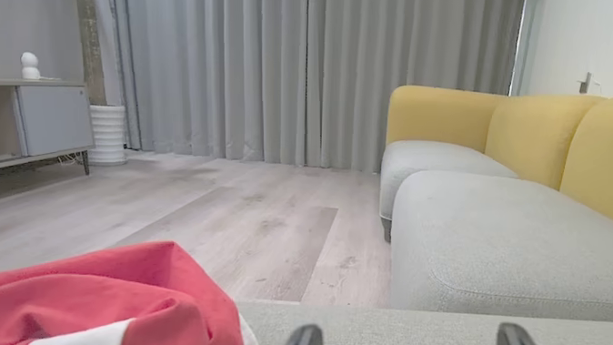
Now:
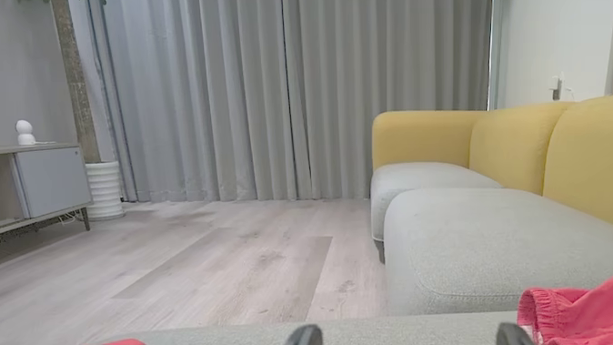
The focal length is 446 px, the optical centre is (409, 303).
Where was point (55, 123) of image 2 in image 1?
[62, 59]
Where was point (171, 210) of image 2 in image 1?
[174, 163]
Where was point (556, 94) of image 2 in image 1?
[583, 87]
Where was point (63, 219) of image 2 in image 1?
[62, 161]
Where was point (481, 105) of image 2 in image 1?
[504, 87]
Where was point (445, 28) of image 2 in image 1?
[475, 4]
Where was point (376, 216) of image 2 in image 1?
[386, 193]
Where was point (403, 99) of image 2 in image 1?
[424, 72]
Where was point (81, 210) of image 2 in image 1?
[81, 153]
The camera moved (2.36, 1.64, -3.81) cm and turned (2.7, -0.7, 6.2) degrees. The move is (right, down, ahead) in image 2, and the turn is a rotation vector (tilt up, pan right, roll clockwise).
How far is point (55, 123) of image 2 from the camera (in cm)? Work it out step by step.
In image 1: (62, 59)
Lens distortion: too large to triangulate
Depth ≈ 275.7 cm
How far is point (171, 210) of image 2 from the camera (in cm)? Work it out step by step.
In image 1: (174, 163)
Lens distortion: small
Corrected for the turn = (174, 163) rotated by (-2.7, 0.7, -6.2) degrees = (171, 212)
Parallax in y = 212 − 210 = 2 px, too small to triangulate
Depth ≈ 320.9 cm
